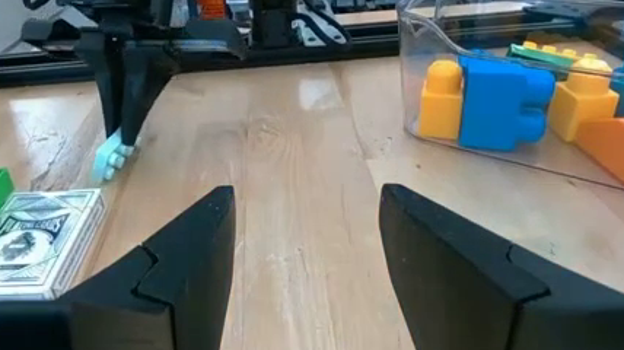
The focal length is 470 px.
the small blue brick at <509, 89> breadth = 6 cm
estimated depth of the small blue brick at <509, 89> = 33 cm
